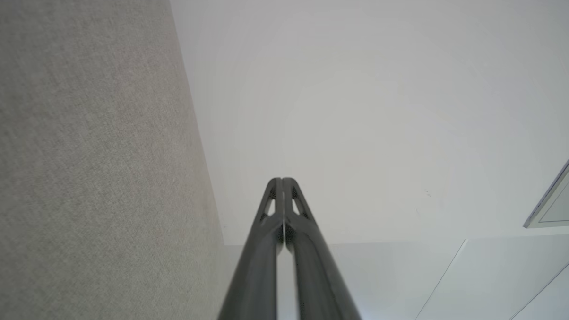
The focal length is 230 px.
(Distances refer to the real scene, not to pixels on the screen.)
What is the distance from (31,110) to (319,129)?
0.525 metres

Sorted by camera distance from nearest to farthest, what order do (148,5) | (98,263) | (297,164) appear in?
(98,263), (148,5), (297,164)

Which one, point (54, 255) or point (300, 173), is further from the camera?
point (300, 173)

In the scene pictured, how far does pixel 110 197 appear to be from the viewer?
0.631 feet

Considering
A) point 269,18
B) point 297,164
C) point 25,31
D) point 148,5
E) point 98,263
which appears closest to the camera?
point 25,31

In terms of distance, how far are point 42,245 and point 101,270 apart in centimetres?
5.7

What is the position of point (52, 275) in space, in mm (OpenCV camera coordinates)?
(-149, 75, 147)

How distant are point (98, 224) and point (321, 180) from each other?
0.565 meters

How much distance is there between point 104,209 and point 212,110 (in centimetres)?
43.0

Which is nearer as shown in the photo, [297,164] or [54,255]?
[54,255]

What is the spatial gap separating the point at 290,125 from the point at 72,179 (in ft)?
1.566

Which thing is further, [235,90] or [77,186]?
[235,90]

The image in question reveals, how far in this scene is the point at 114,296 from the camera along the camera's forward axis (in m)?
0.198

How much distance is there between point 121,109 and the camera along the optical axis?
205 mm

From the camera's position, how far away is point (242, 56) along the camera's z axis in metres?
0.507

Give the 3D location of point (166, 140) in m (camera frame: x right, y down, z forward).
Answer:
(-0.143, -0.025, 0.283)

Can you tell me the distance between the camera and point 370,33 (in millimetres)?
465

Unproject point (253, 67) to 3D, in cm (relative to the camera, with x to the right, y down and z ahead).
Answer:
(-7.1, -20.9, 52.0)

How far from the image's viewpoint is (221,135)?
2.045 feet

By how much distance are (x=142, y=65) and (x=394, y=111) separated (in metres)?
0.516

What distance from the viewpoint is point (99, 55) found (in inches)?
7.06

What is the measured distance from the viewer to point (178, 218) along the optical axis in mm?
309

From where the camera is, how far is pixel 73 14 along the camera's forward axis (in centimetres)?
15.4
